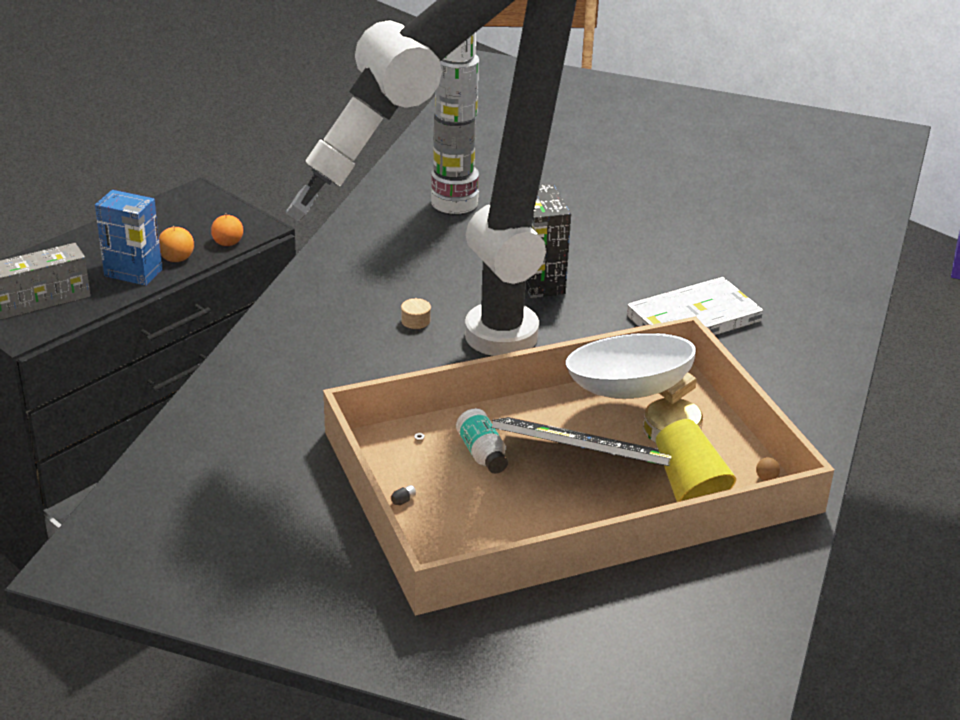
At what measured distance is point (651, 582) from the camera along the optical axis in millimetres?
1995

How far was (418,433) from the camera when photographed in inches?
87.99

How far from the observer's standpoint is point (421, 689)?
1833 mm

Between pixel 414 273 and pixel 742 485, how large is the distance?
729 mm

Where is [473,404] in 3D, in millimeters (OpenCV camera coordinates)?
(-10, 67, 2296)

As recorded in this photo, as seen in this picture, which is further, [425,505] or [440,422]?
[440,422]

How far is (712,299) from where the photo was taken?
2517 mm

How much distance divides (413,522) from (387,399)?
232mm

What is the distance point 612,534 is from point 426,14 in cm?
74.7

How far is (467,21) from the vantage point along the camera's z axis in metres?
2.089

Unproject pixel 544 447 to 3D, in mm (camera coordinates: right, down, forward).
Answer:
(93, 126, 2216)

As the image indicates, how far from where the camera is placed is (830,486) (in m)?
2.093

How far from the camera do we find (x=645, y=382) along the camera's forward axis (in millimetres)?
2141

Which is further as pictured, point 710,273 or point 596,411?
point 710,273

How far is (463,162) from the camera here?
2.715 metres

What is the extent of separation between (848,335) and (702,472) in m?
0.558
